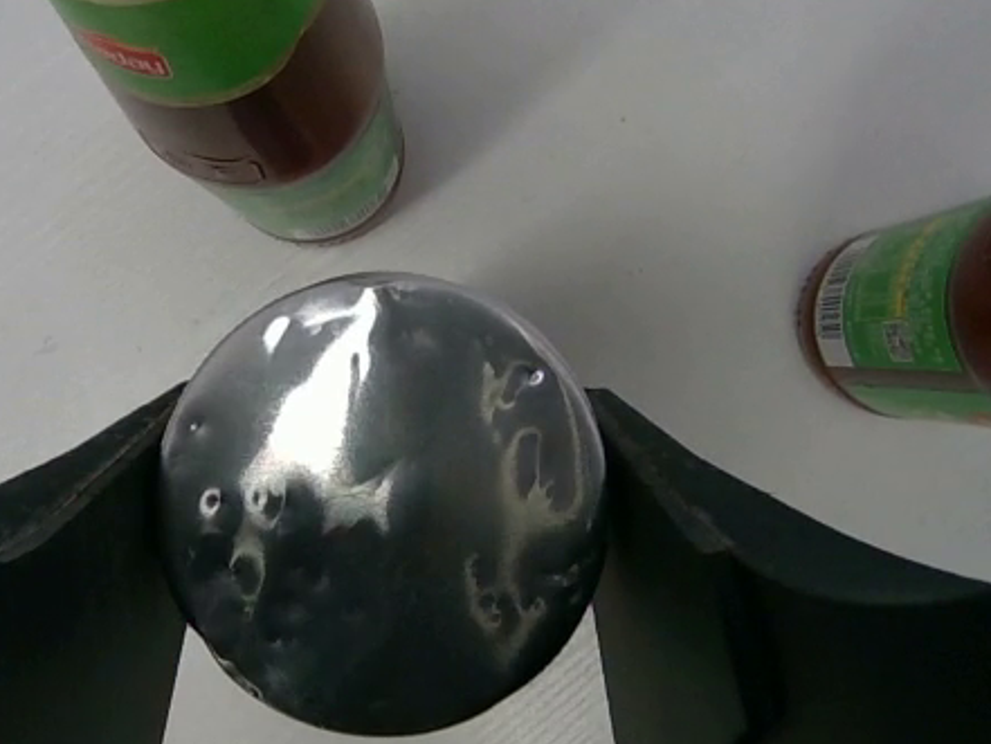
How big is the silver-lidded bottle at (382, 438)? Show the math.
Physical size ≈ 5.6 cm
Opposite edges: (382, 275), (382, 733)
Size in the image = 733 − 275 = 458 px
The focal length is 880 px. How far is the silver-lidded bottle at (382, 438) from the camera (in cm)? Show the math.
Depth = focal length × physical size / size in the image = 880 × 5.6 / 458 = 10.8 cm
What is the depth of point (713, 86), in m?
0.257
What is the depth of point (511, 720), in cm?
24.6
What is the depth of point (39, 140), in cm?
26.1
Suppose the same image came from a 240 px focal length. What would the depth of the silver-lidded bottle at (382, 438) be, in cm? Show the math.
Depth = focal length × physical size / size in the image = 240 × 5.6 / 458 = 2.9 cm
